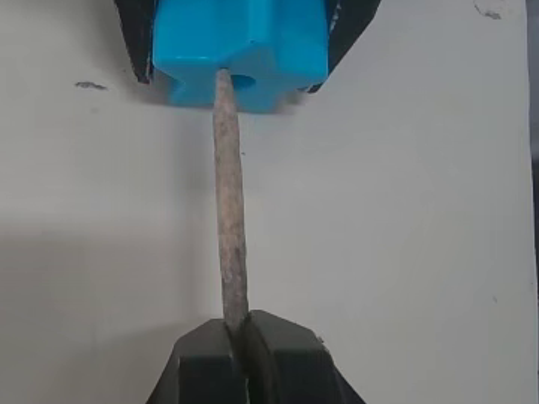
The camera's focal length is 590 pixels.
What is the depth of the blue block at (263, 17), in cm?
9.8
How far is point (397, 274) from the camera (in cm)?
12.0
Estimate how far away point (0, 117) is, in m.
0.106
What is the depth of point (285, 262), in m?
0.114
